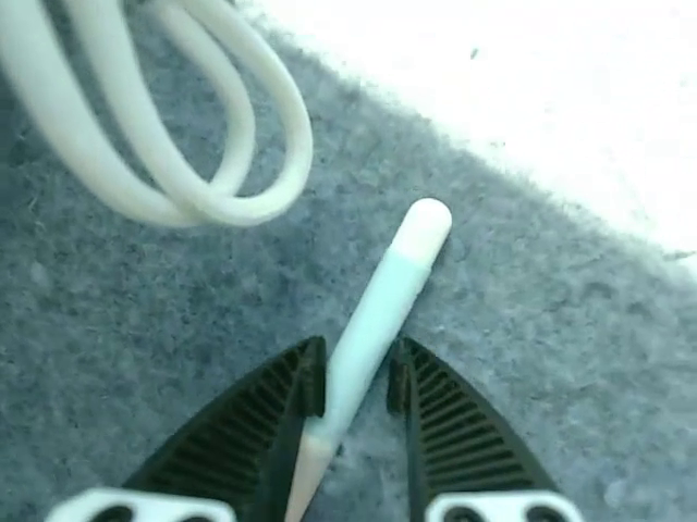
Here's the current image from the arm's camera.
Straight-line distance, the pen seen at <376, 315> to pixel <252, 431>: 4.1 cm.
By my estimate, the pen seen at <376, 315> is 12.0 cm from the camera.
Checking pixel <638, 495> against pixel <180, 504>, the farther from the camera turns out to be pixel <638, 495>.
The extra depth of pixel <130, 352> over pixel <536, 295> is 2.0 cm.
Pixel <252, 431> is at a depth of 9.4 cm.
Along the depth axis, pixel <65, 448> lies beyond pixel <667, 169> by 2.8 cm.
